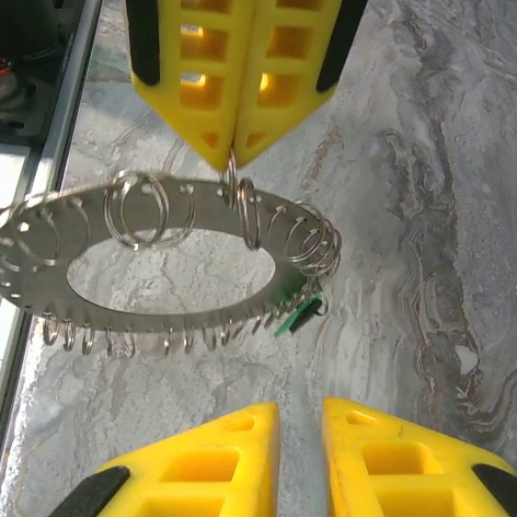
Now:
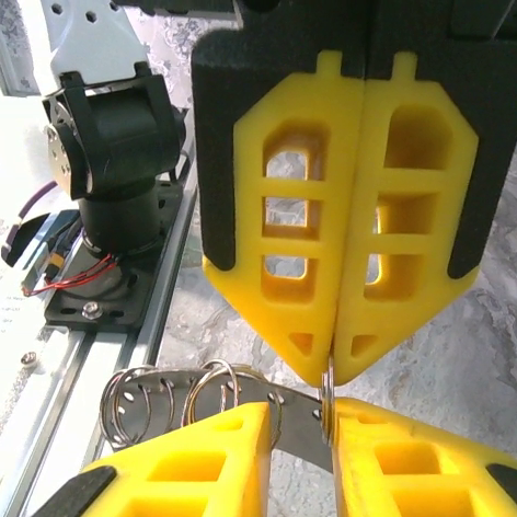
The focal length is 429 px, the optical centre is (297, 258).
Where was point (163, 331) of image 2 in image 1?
[70, 146]
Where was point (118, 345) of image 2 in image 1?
[21, 157]
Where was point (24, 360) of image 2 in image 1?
out of view
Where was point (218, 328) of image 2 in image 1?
[127, 146]
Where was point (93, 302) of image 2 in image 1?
out of view
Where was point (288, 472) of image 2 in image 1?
[191, 275]
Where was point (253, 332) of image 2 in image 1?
[163, 153]
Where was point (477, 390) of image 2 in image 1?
[367, 218]
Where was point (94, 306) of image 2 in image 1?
out of view
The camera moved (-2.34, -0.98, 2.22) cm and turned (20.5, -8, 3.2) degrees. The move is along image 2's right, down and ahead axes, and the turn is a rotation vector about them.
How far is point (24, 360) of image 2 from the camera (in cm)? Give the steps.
Match in image 1: out of view, so can't triangulate
Depth ≈ 28.4 cm
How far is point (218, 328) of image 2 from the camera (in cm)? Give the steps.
Match in image 1: (127, 146)
Lens distortion: small
Corrected for the turn = (127, 146) rotated by (-20.5, 8, -3.2) degrees = (195, 311)
Disparity in x = 195 - 218 = -23 px
Pixels from centre = 195 - 297 = -102 px
Depth = (focal length * move right - pixels from centre * move ahead) / disparity = (429 * (-2.34) - (-102) * 2.22) / (-23) = (-1003.86 - (-226.44)) / (-23) = -777.42 / (-23) = 33.8 cm
